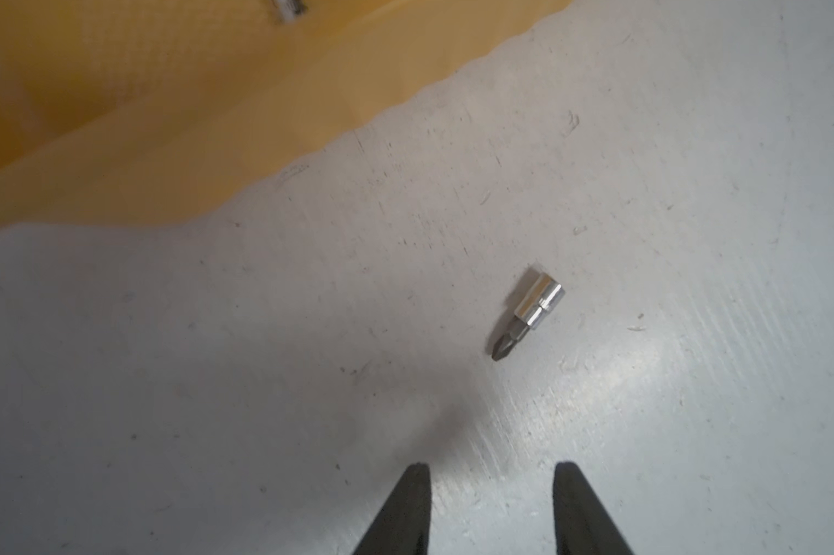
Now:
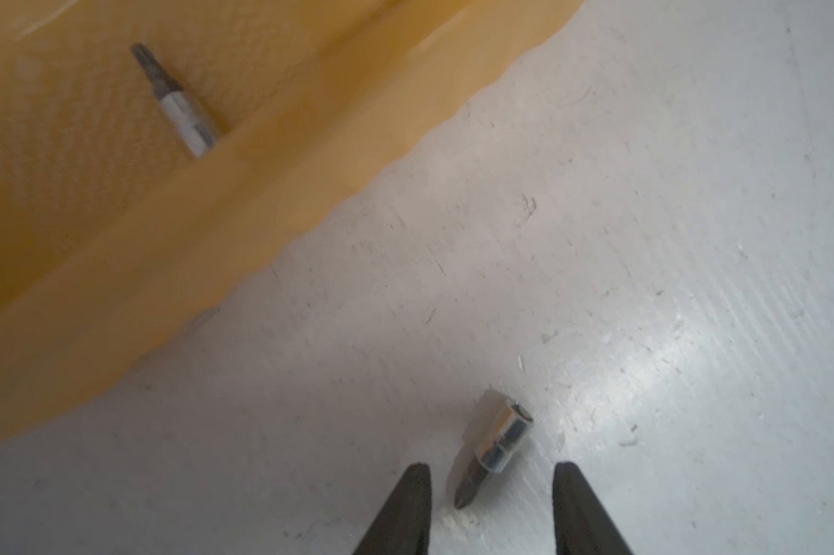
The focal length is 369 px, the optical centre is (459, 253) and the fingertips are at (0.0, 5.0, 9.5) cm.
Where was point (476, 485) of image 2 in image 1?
[514, 338]
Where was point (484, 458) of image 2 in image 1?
[524, 314]
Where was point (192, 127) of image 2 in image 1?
[292, 11]
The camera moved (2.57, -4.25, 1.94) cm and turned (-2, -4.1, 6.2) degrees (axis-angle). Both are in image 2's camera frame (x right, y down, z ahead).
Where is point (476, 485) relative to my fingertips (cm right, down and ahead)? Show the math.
Match in image 1: (514, 338)
Lens distortion: small
With the camera's turn undone = (514, 338) rotated by (2, 4.1, -6.2) degrees = (549, 318)
Parallax in y = 318 - 485 = -167 px
Pixels from centre = 318 - 253 = 65 px
Depth = (focal length · move down - pixels from centre · move ahead) / parallax = (369 · (-4.25) - 65 · 1.94) / (-167) = (-1568.25 - 126.1) / (-167) = -1694.35 / (-167) = 10.1 cm
Right of the camera ≈ 0.4 cm
Down from the camera ≈ 5.9 cm
Offset = (right, down, depth) - fingertips = (0.4, 5.9, 10.1) - (0.0, 5.0, 9.5) = (0.4, 0.9, 0.6) cm
If I closed now, would that point be between the fingertips? maybe
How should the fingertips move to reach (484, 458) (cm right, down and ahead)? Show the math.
Match in image 1: (524, 314)
Lens distortion: small
With the camera's turn undone = (524, 314) rotated by (2, 4.1, -6.2) degrees = (557, 293)
Parallax in y = 293 - 458 = -165 px
Pixels from centre = 293 - 253 = 40 px
Depth = (focal length · move down - pixels from centre · move ahead) / parallax = (369 · (-4.25) - 40 · 1.94) / (-165) = (-1568.25 - 77.6) / (-165) = -1645.85 / (-165) = 10.0 cm
Right of the camera ≈ 0.7 cm
Down from the camera ≈ 5.2 cm
Offset = (right, down, depth) - fingertips = (0.7, 5.2, 10.0) - (0.0, 5.0, 9.5) = (0.7, 0.2, 0.5) cm
If I closed now, would that point be between the fingertips? yes
